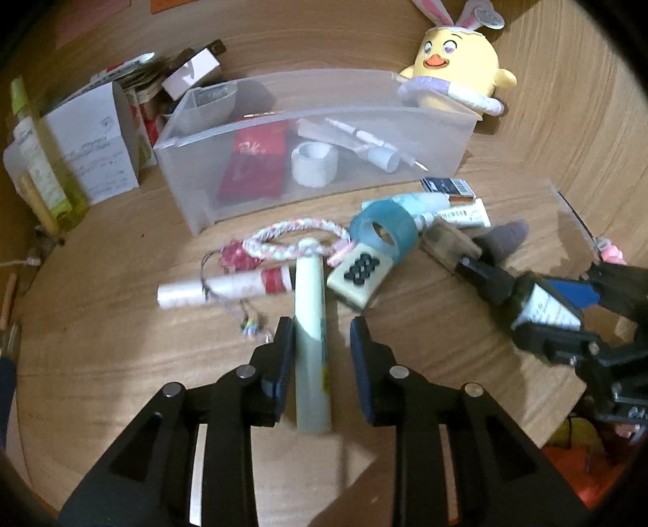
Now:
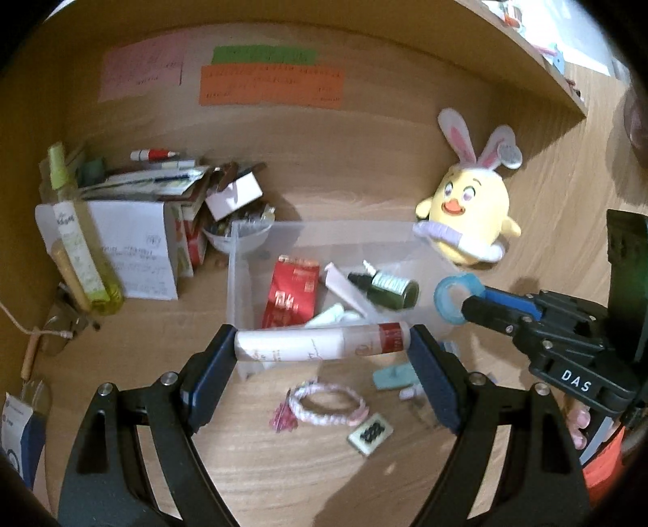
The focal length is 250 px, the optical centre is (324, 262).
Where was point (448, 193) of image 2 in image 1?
[427, 51]
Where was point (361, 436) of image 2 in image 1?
[346, 276]
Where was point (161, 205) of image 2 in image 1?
[110, 84]
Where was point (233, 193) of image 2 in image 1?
[189, 70]
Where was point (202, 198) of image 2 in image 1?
[159, 83]
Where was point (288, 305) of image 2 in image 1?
[255, 151]
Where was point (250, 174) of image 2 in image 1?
[206, 51]
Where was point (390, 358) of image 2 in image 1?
[384, 193]
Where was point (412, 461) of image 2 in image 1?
[438, 324]
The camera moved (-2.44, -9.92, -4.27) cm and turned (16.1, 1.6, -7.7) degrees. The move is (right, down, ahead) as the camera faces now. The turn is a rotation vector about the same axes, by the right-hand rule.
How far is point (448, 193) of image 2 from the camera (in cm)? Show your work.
Match in image 1: (427, 51)
Lens distortion: too large to triangulate
Depth by eye ~ 38.0 cm
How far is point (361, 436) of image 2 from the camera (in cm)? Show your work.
Match in image 1: (346, 276)
Lens distortion: too large to triangulate
Depth by eye ~ 16.9 cm
